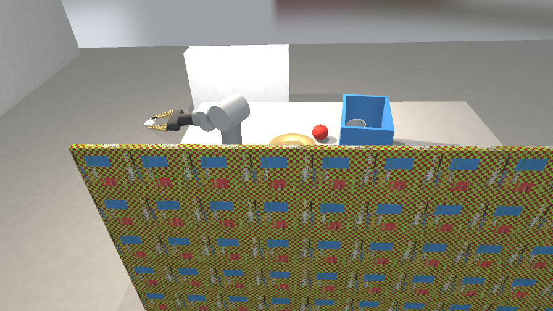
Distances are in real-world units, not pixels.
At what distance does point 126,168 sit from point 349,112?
104.1 centimetres

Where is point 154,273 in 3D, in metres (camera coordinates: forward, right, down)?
(1.197, -0.428, 0.415)

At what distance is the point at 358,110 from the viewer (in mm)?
1589

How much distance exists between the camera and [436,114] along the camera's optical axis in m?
1.826

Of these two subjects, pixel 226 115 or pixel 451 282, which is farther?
pixel 451 282

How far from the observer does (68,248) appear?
91.65 inches

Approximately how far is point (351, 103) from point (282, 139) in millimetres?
366

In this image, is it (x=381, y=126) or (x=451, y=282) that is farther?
(x=381, y=126)

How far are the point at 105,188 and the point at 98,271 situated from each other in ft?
4.934

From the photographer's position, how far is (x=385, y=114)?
4.876 feet

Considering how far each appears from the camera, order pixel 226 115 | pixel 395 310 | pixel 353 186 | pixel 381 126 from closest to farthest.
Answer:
pixel 353 186, pixel 226 115, pixel 395 310, pixel 381 126

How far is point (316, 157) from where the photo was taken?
2.826 ft

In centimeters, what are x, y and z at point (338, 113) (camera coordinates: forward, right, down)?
(187.7, 34.1, -23.3)

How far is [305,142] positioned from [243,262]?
706mm

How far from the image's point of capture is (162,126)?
1.323 metres

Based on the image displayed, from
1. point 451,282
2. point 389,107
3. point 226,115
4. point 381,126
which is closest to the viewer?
point 226,115

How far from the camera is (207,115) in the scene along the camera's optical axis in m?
1.220

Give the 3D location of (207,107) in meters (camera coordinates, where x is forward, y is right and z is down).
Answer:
(1.283, -0.259, -0.182)

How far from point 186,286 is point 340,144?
31.31 inches

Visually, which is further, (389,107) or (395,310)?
(389,107)

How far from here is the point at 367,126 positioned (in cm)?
162.9

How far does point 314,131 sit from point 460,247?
0.815 meters

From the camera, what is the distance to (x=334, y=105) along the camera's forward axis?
76.72 inches
